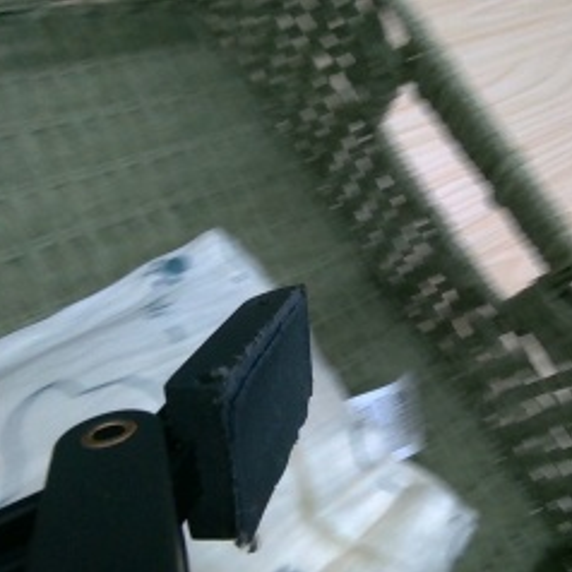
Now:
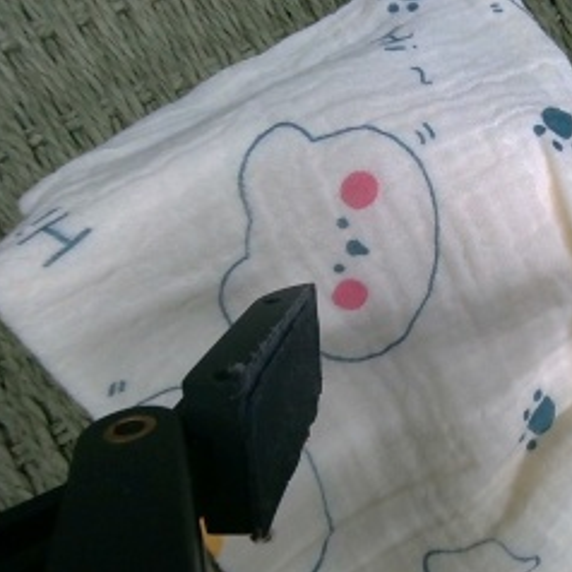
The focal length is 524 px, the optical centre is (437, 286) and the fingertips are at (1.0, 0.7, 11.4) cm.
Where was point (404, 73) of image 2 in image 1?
[162, 334]
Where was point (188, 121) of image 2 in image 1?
out of view
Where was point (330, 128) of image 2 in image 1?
[93, 383]
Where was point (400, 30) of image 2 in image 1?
[162, 299]
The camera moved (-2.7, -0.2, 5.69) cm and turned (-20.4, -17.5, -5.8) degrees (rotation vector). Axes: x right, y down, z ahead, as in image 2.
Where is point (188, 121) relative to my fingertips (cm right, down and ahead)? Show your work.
In image 1: out of view, so can't triangulate
Depth by eye ≈ 13.0 cm
Right of the camera = (x - centre x) * depth / focal length = (188 - 437) * 13.0 / 524 = -6.2 cm
Down from the camera = (y - centre y) * depth / focal length = (121 - 286) * 13.0 / 524 = -4.1 cm
From the fingertips = (right, down, depth) - fingertips = (-6.2, -4.1, 13.0) - (1.0, 0.7, 11.4) = (-7.2, -4.8, 1.6) cm
Between the fingers? no
